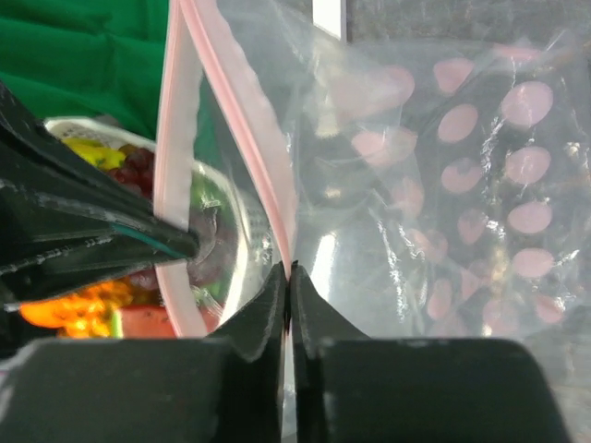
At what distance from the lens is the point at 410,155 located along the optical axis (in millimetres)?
337

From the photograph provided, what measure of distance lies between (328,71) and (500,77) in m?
0.156

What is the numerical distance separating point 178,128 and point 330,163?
0.229 metres

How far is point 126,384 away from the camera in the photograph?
31 mm

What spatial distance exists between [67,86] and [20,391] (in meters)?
0.469

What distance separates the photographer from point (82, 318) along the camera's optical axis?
1.086 ft

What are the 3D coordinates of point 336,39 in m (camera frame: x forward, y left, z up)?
(0.351, -0.042, 0.179)

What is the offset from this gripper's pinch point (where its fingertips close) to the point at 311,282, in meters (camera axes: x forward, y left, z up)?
(-0.030, -0.008, 0.001)

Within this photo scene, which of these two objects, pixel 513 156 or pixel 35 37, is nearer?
pixel 513 156

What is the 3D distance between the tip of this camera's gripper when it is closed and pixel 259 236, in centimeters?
18.2

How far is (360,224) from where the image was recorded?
0.361 m

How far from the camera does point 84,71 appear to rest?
15.98 inches

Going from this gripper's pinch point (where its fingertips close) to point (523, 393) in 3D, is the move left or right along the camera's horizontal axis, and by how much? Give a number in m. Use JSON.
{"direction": "right", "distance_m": 0.021}

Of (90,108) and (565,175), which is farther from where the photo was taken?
(90,108)

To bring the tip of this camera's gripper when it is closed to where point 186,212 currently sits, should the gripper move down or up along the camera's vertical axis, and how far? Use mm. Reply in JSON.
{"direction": "up", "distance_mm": 25}

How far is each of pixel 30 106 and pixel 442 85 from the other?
41.9 centimetres

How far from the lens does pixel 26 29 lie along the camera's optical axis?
1.167ft

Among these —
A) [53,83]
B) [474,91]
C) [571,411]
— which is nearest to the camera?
[571,411]

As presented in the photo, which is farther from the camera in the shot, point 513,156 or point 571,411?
point 513,156

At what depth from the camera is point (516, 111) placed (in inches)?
11.79

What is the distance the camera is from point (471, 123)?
12.37 inches

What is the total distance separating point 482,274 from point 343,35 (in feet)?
0.858

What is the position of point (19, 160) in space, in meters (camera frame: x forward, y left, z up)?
(0.129, 0.099, 0.023)

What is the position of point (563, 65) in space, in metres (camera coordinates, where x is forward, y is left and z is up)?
(0.287, -0.217, 0.126)

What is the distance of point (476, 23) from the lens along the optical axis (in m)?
0.314

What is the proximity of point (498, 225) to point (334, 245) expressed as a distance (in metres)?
0.149

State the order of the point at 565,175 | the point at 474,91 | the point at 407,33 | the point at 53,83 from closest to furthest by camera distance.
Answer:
the point at 565,175
the point at 474,91
the point at 407,33
the point at 53,83
